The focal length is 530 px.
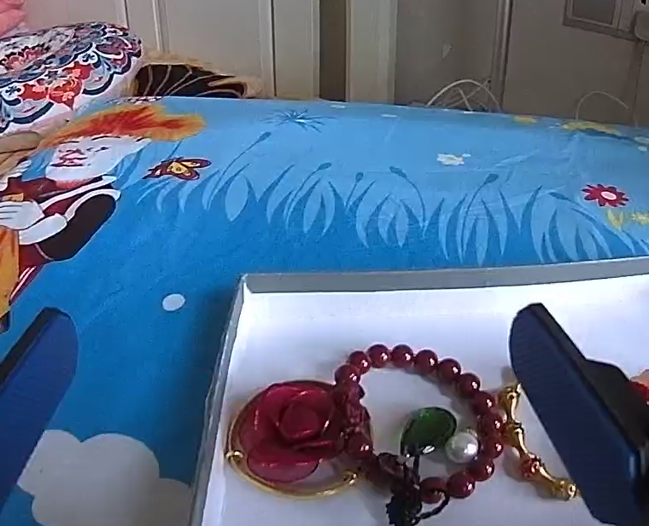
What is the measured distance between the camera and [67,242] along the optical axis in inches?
12.85

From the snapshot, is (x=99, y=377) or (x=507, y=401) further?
(x=99, y=377)

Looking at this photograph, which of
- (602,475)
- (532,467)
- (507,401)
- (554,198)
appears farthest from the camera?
(554,198)

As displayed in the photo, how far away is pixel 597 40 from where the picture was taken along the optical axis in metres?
0.674

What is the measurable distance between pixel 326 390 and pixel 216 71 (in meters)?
0.735

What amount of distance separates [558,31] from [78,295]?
0.739 metres

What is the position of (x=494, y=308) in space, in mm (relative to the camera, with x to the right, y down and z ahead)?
(89, 26, 268)

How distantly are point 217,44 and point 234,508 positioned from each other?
83.5 cm

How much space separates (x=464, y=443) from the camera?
0.691 feet

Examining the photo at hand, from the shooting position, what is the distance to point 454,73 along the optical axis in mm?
794

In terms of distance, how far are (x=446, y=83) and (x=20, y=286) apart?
2.348ft

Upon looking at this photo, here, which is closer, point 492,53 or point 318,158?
point 318,158

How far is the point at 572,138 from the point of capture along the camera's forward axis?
432mm

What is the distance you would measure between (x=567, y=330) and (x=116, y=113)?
1.402ft

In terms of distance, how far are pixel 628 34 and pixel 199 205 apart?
2.258ft

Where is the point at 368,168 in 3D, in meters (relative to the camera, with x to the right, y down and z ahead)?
(0.034, -0.071, 0.395)

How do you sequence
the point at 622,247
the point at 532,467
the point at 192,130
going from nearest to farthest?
the point at 532,467, the point at 622,247, the point at 192,130

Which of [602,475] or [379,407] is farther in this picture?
[379,407]

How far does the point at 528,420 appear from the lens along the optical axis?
0.742 feet

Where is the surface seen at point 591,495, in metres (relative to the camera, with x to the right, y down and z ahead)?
(0.045, 0.042, 0.076)

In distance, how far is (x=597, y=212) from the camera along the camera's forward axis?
0.352 m

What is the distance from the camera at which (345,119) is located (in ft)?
1.463

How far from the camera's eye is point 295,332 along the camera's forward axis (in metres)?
0.264
